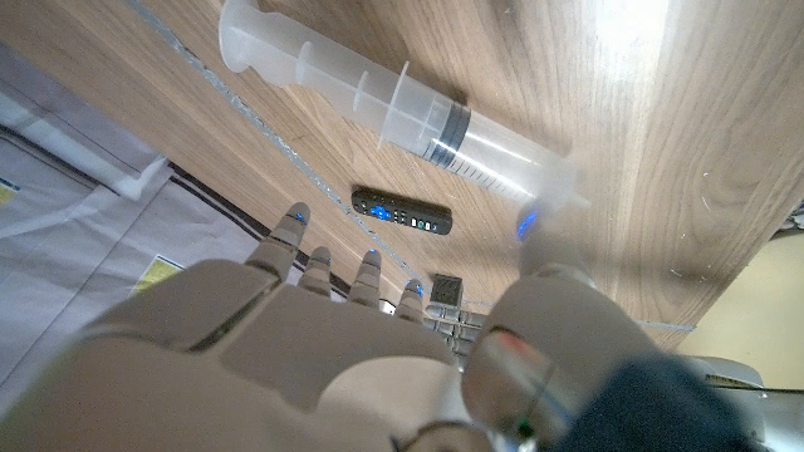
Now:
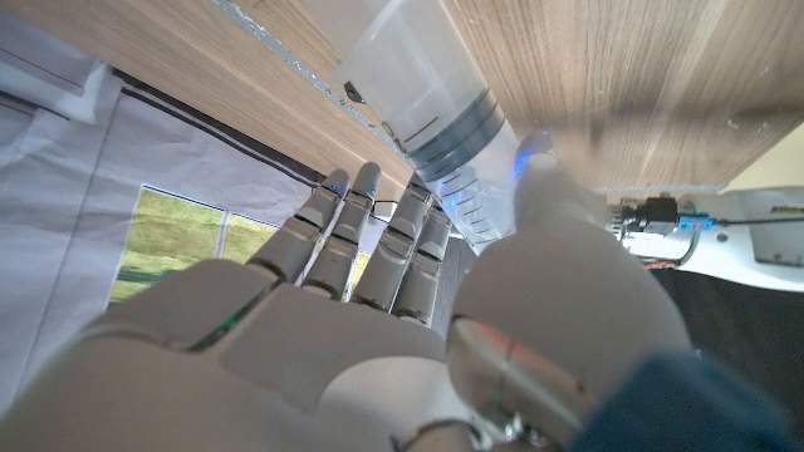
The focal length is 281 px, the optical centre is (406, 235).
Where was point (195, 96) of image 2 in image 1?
[228, 189]
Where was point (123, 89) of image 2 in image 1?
[171, 177]
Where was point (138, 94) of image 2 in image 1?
[182, 182]
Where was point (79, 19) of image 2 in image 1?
[160, 129]
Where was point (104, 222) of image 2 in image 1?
[110, 285]
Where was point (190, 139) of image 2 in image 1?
[212, 222]
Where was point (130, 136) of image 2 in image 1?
[162, 213]
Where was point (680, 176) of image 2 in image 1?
[648, 314]
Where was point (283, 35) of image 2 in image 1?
[310, 160]
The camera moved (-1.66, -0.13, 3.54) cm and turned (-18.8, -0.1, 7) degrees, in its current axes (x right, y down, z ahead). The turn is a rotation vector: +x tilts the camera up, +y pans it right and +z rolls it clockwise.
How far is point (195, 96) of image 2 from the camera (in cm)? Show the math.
In image 1: (228, 189)
Lens distortion: small, but non-square pixels can throw off triangulation
Depth: about 40.8 cm
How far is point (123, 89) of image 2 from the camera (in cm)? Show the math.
In image 1: (171, 177)
Lens distortion: small, but non-square pixels can throw off triangulation
Depth: about 38.1 cm
